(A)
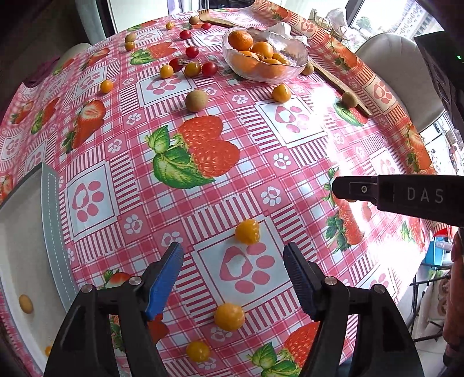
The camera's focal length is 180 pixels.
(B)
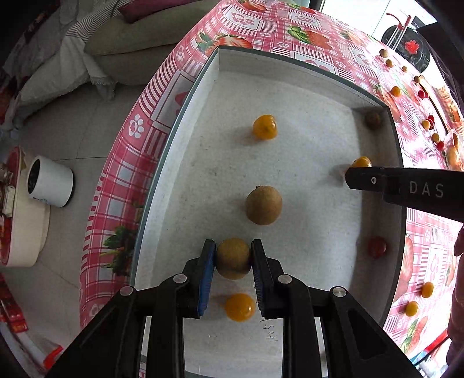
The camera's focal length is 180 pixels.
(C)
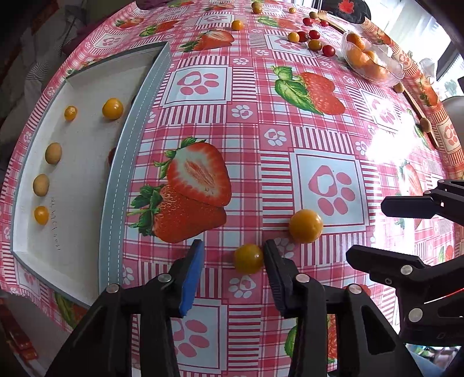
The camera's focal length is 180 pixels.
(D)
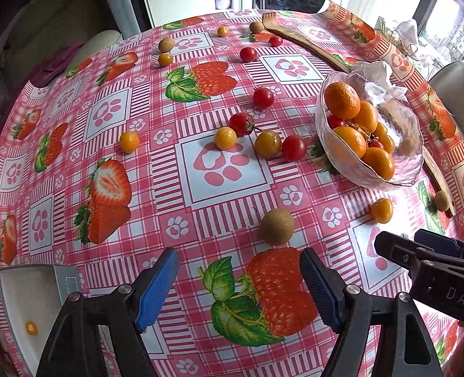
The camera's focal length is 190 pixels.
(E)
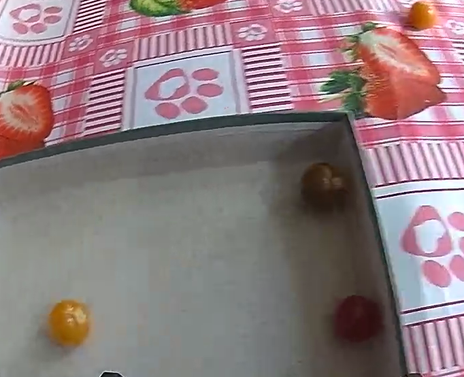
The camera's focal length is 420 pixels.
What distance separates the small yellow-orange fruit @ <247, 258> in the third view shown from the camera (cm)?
10.9 centimetres
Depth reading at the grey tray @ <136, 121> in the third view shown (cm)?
13.0 centimetres
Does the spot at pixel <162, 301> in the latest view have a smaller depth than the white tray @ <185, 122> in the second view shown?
no
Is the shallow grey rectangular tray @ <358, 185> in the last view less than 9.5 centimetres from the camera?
no
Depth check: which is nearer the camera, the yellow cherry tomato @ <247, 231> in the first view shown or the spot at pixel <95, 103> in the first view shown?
the yellow cherry tomato @ <247, 231> in the first view shown
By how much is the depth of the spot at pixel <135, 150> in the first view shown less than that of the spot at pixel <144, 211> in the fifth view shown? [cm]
5.1 centimetres
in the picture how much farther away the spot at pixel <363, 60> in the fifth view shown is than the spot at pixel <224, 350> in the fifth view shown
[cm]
8.0 centimetres
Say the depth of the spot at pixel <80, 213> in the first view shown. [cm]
13.8 centimetres
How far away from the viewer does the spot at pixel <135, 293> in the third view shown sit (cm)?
6.6 centimetres
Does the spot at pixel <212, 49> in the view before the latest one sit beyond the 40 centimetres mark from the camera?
no
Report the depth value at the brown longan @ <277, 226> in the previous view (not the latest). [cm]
12.7 centimetres
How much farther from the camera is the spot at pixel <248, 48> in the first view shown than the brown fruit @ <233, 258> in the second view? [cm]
8.9 centimetres
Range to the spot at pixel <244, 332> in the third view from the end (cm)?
10.9 centimetres
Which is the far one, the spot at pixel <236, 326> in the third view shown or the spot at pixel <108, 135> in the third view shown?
the spot at pixel <108, 135> in the third view shown
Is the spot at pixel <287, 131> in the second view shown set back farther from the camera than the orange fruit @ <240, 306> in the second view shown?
yes
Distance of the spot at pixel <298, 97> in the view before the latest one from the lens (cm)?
19.7 centimetres
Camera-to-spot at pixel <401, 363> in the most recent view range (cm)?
14.1 centimetres
